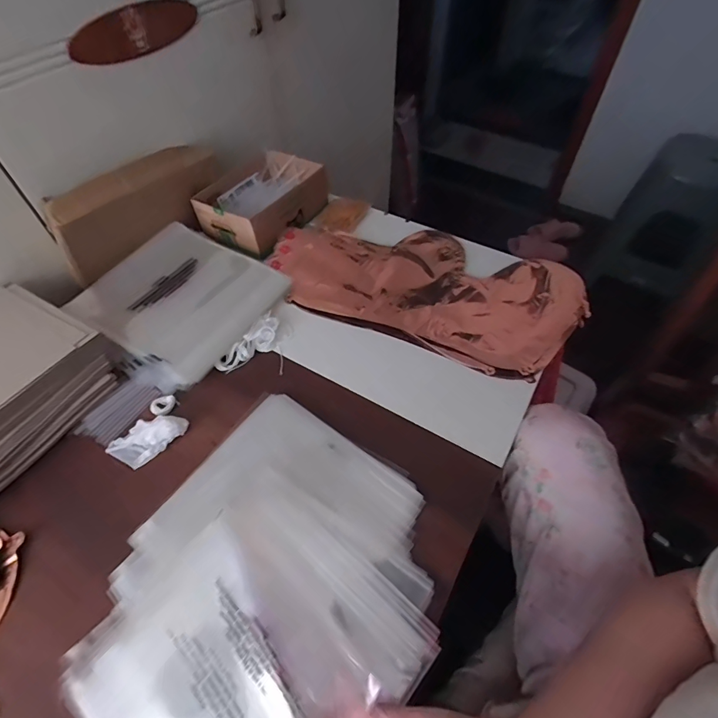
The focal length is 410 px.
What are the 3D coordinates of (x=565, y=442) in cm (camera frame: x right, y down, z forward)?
(21.7, 8.7, 42.6)

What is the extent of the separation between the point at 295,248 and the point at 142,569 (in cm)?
44.7

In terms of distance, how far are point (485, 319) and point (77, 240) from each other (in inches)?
21.16

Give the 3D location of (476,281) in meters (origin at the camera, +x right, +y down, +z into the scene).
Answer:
(0.174, -0.115, 0.604)

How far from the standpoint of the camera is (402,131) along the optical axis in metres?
1.65

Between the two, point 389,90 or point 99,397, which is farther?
point 389,90

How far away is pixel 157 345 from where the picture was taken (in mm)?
507

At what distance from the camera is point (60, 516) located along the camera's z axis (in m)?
0.41

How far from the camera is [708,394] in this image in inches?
33.15

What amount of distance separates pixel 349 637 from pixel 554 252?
6.379ft

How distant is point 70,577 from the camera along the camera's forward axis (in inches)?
14.79

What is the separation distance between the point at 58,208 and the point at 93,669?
0.48 meters

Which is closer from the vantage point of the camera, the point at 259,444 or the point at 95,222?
the point at 259,444

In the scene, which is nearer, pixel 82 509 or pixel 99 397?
pixel 82 509

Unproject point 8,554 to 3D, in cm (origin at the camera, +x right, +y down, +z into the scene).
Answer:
(-33.1, 18.5, 38.4)

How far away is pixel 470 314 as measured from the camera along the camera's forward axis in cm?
55.9

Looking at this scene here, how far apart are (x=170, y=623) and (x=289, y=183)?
634 mm

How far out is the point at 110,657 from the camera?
336 millimetres

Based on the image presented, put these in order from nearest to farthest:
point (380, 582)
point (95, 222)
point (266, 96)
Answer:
point (380, 582) → point (95, 222) → point (266, 96)

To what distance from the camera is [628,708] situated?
0.27 meters

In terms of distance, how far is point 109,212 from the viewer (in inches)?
20.97

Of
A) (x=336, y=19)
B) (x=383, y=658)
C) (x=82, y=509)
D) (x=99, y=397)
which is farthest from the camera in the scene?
(x=336, y=19)

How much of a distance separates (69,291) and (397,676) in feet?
1.91
